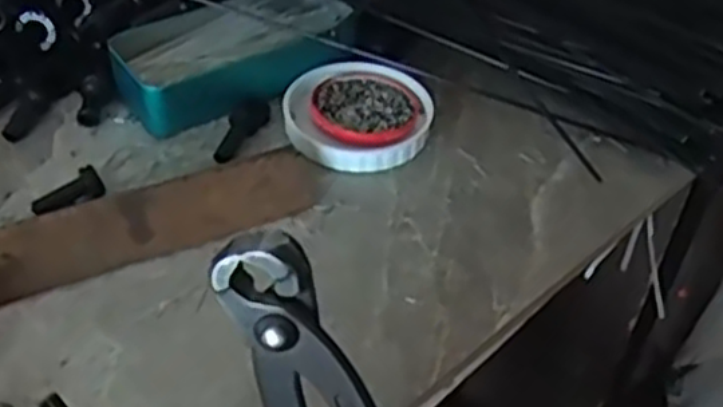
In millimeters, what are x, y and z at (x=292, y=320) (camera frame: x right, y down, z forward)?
(-19, 32, 244)

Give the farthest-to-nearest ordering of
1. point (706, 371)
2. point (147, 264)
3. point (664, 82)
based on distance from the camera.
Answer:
point (706, 371) > point (664, 82) > point (147, 264)

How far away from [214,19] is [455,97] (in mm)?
165

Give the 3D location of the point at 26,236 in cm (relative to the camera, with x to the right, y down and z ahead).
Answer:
(-16.7, 1.6, 44.8)

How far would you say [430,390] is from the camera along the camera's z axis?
1.380 feet

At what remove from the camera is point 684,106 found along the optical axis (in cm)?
50.8

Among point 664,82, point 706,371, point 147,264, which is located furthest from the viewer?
point 706,371

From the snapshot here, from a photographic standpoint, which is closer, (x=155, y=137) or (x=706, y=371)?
(x=155, y=137)

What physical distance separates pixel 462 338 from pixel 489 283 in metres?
0.042

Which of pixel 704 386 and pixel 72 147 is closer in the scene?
pixel 72 147

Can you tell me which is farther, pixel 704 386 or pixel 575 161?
pixel 704 386

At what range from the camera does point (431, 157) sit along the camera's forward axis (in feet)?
1.770

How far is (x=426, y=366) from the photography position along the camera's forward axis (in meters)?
0.428

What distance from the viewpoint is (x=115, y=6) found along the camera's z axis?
0.582 metres

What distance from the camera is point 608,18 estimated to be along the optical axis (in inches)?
21.51

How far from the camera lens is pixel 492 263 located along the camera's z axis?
47.7 centimetres

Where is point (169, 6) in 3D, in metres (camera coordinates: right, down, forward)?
(-0.126, -0.129, 0.590)

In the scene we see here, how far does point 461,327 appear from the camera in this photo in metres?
0.444

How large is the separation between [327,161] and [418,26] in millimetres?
120

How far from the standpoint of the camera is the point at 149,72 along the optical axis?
552 millimetres

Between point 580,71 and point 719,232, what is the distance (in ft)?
3.119

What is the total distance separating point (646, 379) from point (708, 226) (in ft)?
1.046

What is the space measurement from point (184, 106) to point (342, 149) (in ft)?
0.332
